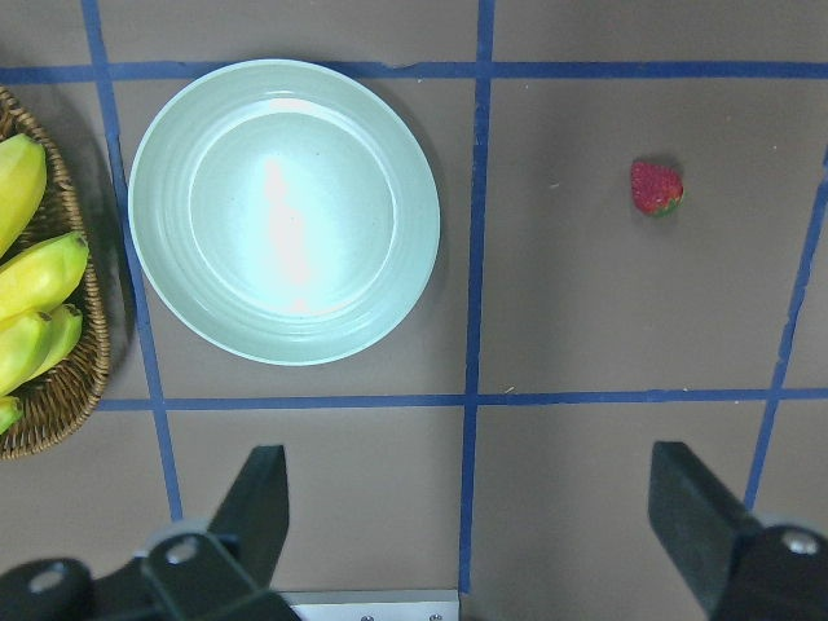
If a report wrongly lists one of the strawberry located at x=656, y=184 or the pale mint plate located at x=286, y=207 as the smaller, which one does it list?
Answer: The pale mint plate
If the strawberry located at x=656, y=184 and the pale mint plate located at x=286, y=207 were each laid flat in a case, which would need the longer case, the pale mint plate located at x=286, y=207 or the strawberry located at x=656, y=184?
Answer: The pale mint plate
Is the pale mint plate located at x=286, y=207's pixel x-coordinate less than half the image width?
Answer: Yes
